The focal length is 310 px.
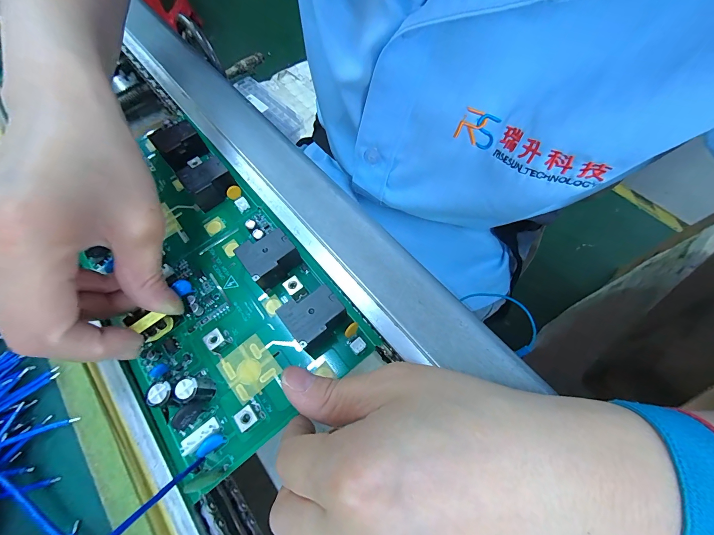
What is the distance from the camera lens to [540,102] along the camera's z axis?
0.151m

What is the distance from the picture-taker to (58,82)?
14.5 centimetres

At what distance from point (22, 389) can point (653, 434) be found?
0.896 ft

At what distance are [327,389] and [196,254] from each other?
0.138m

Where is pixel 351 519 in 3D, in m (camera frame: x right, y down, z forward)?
(-0.002, 0.075, 0.092)

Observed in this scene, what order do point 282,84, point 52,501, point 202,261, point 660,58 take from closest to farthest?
point 660,58
point 52,501
point 202,261
point 282,84

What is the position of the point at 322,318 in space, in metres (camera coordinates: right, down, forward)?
(-0.019, 0.028, 0.168)

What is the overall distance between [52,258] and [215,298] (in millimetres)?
90

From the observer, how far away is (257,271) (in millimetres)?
182

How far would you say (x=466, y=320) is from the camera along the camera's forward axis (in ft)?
0.566

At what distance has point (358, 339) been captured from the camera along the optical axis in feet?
0.578

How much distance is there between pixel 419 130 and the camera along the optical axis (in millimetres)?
193

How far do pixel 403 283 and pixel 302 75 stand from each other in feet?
3.603

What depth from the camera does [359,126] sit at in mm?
201

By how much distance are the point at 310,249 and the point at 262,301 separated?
45 mm

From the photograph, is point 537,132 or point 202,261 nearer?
point 537,132

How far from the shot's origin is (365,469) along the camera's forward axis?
0.312 ft

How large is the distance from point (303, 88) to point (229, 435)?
107.9cm

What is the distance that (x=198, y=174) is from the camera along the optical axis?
0.217 meters

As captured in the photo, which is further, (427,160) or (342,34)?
(427,160)

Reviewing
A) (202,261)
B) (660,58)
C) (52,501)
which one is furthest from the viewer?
(202,261)

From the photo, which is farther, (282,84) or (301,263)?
(282,84)

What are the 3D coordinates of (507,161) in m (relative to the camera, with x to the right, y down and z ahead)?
(0.082, -0.058, 0.169)
